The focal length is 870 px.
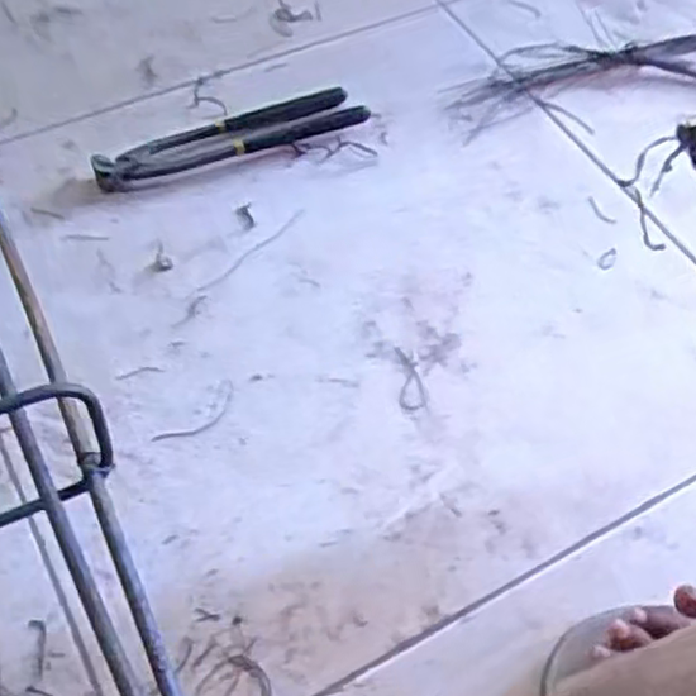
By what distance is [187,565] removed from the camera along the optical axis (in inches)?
20.14

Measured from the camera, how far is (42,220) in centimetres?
63.3

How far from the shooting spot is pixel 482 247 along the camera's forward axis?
26.39 inches

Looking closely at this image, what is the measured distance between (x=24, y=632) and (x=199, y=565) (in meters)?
0.100

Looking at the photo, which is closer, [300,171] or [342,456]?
[342,456]

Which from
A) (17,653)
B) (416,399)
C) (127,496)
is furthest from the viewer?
(416,399)

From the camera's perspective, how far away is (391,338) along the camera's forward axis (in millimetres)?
612

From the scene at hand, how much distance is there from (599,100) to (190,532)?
1.686ft

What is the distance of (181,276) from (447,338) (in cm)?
19.1

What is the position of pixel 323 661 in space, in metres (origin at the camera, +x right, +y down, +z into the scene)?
(-0.014, 0.176, 0.485)

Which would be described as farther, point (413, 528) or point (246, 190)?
point (246, 190)

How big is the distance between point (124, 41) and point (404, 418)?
396 mm

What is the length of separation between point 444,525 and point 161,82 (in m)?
0.415

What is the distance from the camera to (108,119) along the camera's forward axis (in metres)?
0.686

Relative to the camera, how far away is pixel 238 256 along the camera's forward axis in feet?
2.077

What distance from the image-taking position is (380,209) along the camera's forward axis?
680 mm

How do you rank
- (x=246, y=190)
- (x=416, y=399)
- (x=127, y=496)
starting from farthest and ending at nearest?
(x=246, y=190), (x=416, y=399), (x=127, y=496)

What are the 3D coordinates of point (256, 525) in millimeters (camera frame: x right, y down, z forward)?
(-56, 109, 531)

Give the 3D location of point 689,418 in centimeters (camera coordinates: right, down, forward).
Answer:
(23.3, 4.8, 58.6)

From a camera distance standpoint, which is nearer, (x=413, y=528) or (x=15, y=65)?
(x=413, y=528)

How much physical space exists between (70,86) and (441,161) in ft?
0.978

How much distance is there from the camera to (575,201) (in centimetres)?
69.8

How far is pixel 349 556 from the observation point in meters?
0.519
